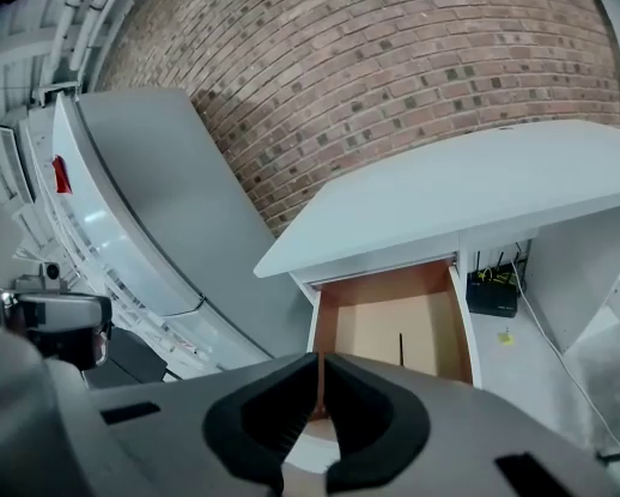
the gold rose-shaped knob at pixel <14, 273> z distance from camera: not in frame
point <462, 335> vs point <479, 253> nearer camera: point <462, 335>
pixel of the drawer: <370, 325>
